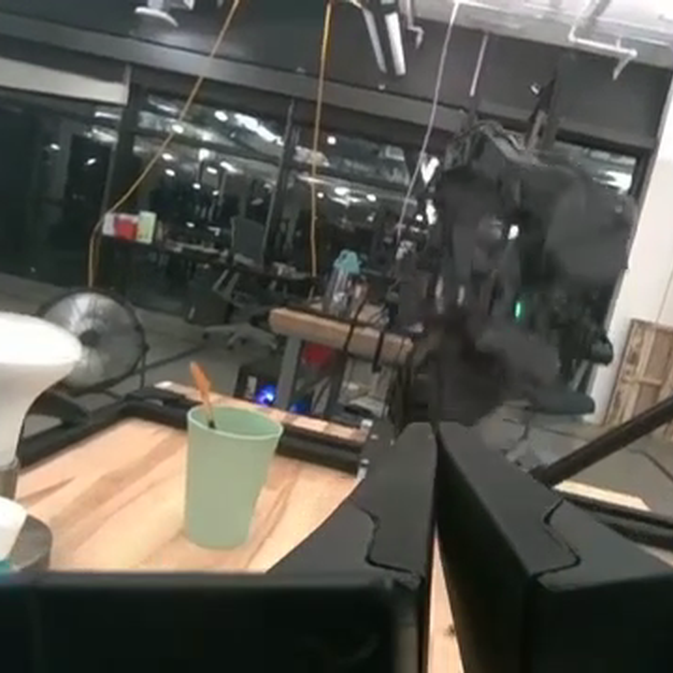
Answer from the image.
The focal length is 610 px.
> Grasp planning: width of the green cup seen at 230,451? Use inches. Number only.
2.6
> How long is the green cup seen at 230,451 in actual size? Use inches. Number only.
4.8
